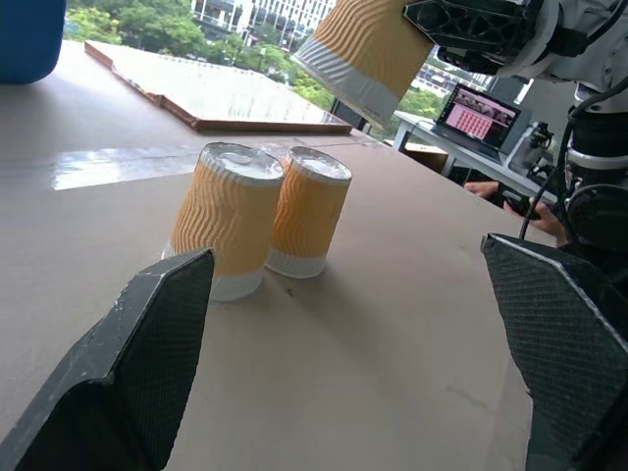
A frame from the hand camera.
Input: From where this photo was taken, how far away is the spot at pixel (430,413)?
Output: 9.3 inches.
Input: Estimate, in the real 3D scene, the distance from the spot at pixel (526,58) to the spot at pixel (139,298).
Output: 11.9 inches.
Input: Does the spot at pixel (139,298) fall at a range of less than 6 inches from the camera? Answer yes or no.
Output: Yes.
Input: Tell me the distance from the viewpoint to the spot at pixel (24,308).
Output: 7.6 inches.
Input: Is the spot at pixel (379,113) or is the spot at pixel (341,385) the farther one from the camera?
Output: The spot at pixel (379,113).
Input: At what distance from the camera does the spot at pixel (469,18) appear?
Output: 9.8 inches.
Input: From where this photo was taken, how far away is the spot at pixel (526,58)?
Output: 10.6 inches.
